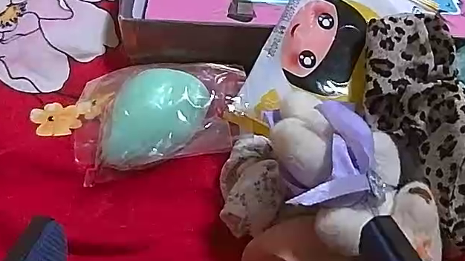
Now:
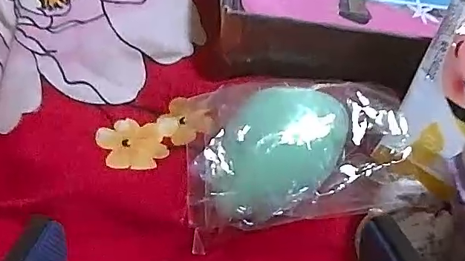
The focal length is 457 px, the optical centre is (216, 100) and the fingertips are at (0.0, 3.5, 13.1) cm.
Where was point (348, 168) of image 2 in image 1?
[205, 128]
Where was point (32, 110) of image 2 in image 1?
out of view
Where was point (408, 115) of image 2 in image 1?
[251, 85]
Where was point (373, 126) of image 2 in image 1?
[223, 95]
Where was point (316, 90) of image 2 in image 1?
[179, 71]
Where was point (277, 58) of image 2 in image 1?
[169, 52]
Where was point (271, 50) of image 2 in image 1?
[164, 47]
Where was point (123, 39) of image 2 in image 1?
[53, 46]
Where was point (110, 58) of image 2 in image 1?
[43, 60]
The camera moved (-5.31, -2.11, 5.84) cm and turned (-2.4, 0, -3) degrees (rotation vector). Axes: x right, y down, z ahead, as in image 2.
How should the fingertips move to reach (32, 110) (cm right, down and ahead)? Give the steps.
Same point in image 1: out of view, so can't triangulate
Depth by eye ≈ 17.2 cm
Right of the camera ≈ -7.4 cm
Down from the camera ≈ 0.4 cm
Offset = (right, down, depth) − fingertips = (-7.4, 0.4, 17.2) − (0.0, 3.5, 13.1) = (-7.4, -3.1, 4.1) cm
If I closed now, would that point be between the fingertips? no
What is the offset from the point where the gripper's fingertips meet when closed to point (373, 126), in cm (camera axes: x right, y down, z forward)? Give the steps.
Same point in image 1: (223, 95)
Lens distortion: small
Without the rotation = (223, 95) rotated by (2.4, 0, 3) degrees = (224, 76)
Shift in x = 224 − 373 = -149 px
Pixels from centre = 224 − 216 = 8 px
Depth = (focal length × move right − pixels from centre × move ahead) / shift = (457 × (-5.31) − 8 × 5.84) / (-149) = (-2426.67 − 46.72) / (-149) = -2473.39 / (-149) = 16.6 cm
Right of the camera ≈ 5.9 cm
Down from the camera ≈ 1.0 cm
Offset = (right, down, depth) − fingertips = (5.9, 1.0, 16.6) − (0.0, 3.5, 13.1) = (5.9, -2.5, 3.5) cm
If I closed now, would that point be between the fingertips? no
